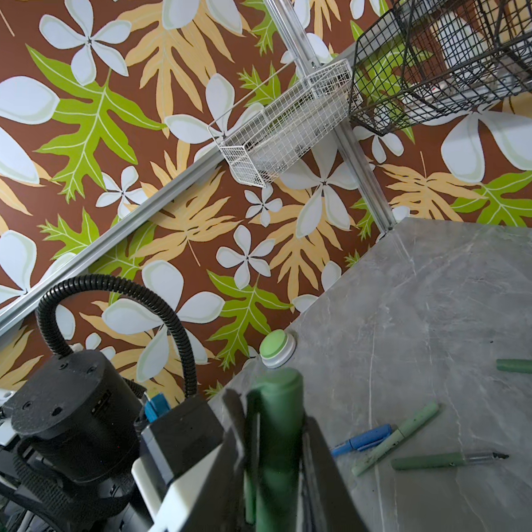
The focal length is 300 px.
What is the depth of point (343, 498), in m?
0.063
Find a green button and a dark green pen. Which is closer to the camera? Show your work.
Green button: pixel (271, 346), depth ≈ 66.2 cm
Dark green pen: pixel (452, 459), depth ≈ 33.7 cm
Depths: 33.7 < 66.2
Closer to the camera: dark green pen
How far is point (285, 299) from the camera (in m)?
0.801
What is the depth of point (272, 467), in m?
0.087
